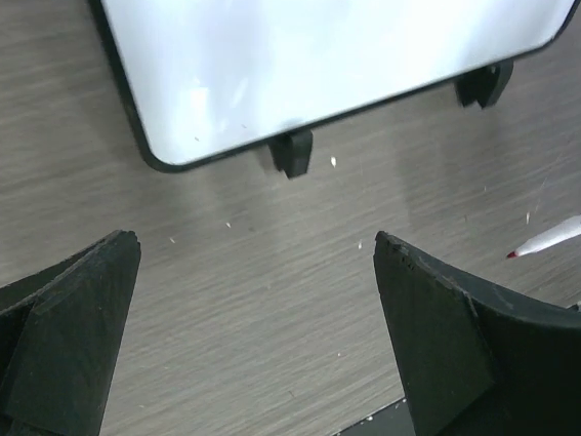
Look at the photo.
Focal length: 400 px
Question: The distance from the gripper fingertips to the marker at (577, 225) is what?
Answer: approximately 0.185 metres

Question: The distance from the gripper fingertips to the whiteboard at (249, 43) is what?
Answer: approximately 0.091 metres

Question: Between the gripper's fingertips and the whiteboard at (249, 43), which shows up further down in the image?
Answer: the gripper's fingertips

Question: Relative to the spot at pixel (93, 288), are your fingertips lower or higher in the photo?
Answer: higher

